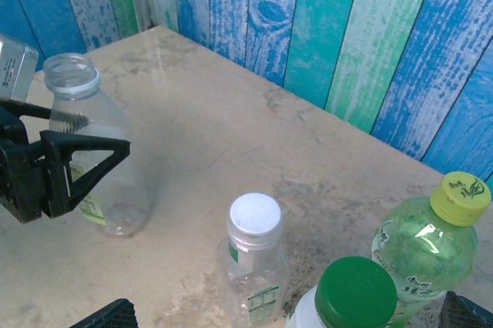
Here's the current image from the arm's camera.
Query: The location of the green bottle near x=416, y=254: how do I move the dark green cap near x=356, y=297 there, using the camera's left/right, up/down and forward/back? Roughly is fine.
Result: 5cm right, 1cm up, 5cm forward
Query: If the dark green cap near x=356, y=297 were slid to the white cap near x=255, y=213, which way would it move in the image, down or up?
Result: up
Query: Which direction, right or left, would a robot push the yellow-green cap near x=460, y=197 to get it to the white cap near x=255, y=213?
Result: left
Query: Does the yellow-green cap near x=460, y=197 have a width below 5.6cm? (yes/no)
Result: yes
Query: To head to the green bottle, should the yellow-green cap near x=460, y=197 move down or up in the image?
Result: down
